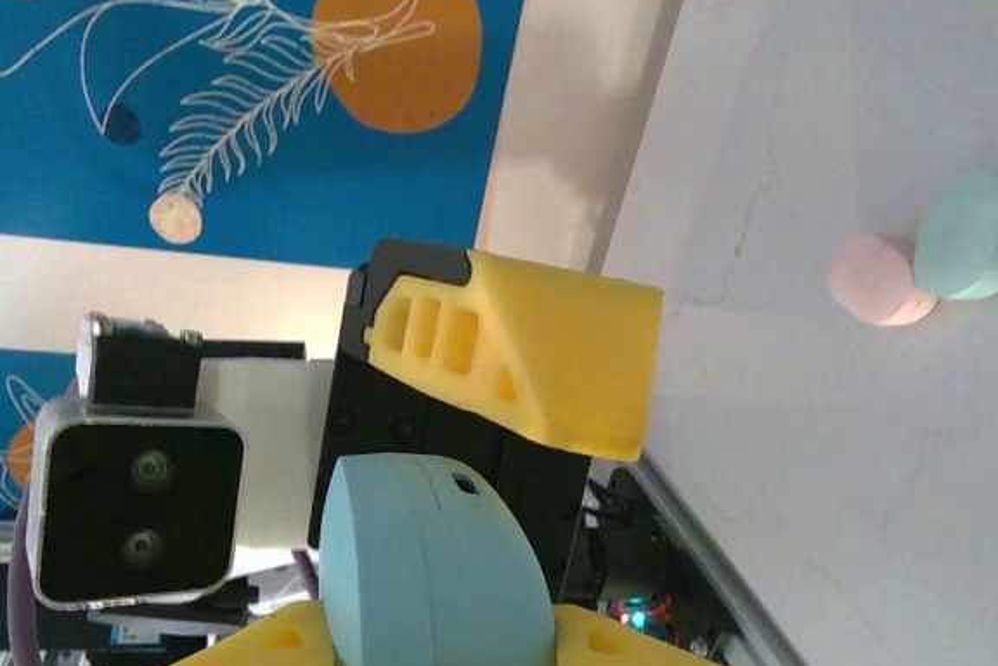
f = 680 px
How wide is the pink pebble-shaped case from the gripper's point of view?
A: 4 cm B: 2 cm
A
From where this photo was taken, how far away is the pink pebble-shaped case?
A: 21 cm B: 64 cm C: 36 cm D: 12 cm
C
